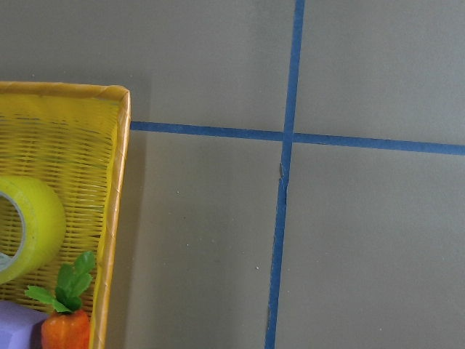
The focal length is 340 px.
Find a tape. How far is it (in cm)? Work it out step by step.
Position in the image: (38, 206)
Opposite edges: (33, 178), (33, 270)
Size in pixels = 270 − 178 = 92 px
True size ≈ 9.5 cm
Distance from the camera = focal length × true size / size in pixels = 340 × 9.5 / 92 = 35.1 cm
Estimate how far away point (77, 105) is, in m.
0.333
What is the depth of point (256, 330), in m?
0.352
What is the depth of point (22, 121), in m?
0.374
